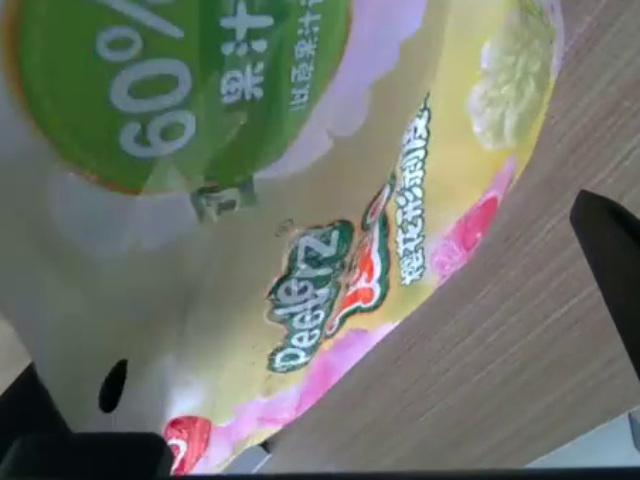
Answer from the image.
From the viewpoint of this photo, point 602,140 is 17.3 cm away.
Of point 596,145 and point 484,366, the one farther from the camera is point 484,366.
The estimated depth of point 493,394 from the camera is 26.1 cm.
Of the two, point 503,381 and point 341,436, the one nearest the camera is point 503,381.
